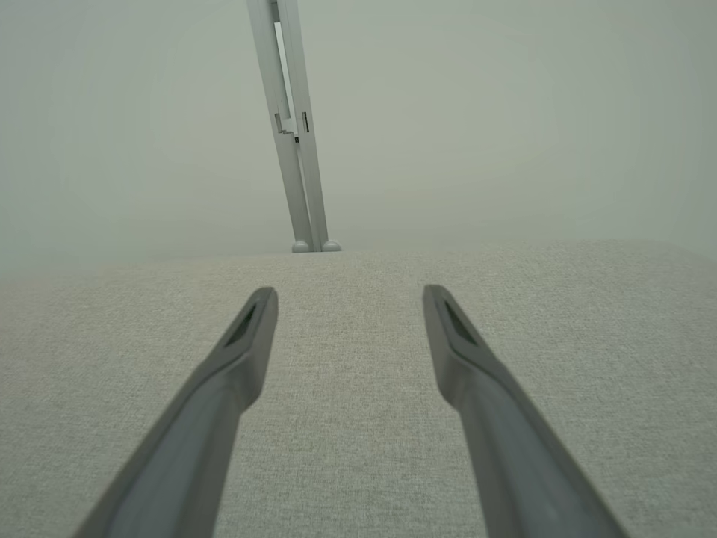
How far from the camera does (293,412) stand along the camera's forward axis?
0.255 m

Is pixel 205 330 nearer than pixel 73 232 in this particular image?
Yes

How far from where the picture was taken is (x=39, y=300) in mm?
423

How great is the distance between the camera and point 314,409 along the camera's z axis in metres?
0.257

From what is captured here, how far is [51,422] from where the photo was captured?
26.1 cm

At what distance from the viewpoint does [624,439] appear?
0.225 m

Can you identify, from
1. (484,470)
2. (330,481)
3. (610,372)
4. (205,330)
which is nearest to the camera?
(484,470)

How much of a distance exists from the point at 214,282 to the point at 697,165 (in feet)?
2.656

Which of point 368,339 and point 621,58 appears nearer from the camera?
point 368,339

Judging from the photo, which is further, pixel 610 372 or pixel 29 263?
pixel 29 263

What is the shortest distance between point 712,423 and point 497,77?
54.9 cm

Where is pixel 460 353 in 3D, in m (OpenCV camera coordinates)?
(0.023, 0.019, 0.086)

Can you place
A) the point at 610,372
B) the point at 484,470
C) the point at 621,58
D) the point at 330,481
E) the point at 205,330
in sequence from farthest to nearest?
the point at 621,58
the point at 205,330
the point at 610,372
the point at 330,481
the point at 484,470

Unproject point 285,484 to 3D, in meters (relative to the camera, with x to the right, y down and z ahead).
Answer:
(-0.043, 0.128, 0.215)

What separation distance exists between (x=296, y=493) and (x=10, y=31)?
0.917 m

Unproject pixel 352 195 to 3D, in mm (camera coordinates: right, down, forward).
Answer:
(-11, -143, 721)

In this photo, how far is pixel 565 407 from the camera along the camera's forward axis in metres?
0.247

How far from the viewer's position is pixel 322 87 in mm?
627

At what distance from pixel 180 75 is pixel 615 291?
2.377 ft

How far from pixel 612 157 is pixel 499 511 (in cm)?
75.8

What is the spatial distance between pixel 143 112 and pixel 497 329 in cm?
72.5

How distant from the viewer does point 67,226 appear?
0.807 meters

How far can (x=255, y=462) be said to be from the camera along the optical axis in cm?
22.7
